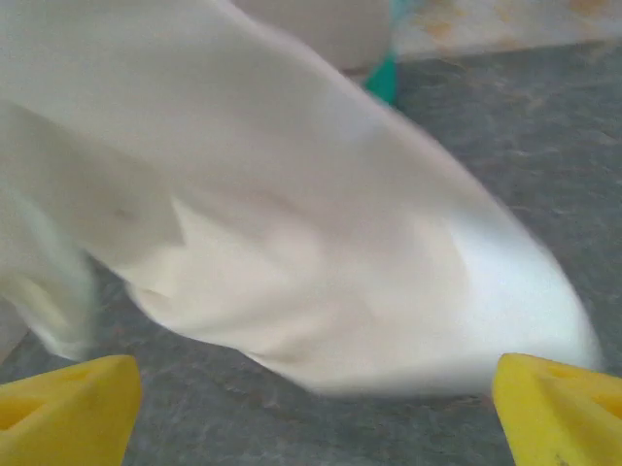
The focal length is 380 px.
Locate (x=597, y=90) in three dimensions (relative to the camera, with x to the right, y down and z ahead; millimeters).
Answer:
(238, -118, 318)

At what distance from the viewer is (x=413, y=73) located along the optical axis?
0.45 m

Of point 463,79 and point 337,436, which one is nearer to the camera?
point 337,436

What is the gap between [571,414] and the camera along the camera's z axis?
0.220 feet

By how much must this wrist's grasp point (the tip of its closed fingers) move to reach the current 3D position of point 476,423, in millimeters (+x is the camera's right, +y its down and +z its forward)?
(95, 79, 129)

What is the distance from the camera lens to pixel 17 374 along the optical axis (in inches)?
17.91

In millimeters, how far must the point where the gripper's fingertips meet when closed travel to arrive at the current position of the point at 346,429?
188

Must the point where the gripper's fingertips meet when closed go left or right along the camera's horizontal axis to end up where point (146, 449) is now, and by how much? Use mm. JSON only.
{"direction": "left", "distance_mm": 140}

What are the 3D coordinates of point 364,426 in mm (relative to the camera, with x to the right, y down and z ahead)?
(33, 130, 248)

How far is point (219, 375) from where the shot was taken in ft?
1.06

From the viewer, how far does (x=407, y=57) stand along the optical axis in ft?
1.54

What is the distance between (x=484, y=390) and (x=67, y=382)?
22.3 cm

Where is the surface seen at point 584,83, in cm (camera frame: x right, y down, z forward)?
(23.5, -12.8, 32.8)

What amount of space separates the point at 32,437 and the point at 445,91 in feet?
1.41

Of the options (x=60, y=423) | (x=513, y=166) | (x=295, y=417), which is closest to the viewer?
(x=60, y=423)

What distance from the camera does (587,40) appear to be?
356 mm

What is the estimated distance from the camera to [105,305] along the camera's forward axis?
45.4 cm

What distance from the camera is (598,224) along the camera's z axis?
25.6 centimetres

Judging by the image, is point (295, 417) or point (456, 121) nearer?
point (295, 417)

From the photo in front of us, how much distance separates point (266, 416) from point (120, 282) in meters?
0.29

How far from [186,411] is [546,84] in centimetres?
43.1

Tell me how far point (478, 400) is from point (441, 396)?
2.2cm

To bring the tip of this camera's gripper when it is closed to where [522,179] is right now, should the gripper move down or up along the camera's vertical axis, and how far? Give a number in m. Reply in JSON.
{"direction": "up", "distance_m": 0.076}

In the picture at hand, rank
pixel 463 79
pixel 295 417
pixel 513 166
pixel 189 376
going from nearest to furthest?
pixel 295 417, pixel 513 166, pixel 189 376, pixel 463 79

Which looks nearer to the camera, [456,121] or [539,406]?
[539,406]

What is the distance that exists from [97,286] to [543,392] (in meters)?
0.53

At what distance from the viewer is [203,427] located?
301 millimetres
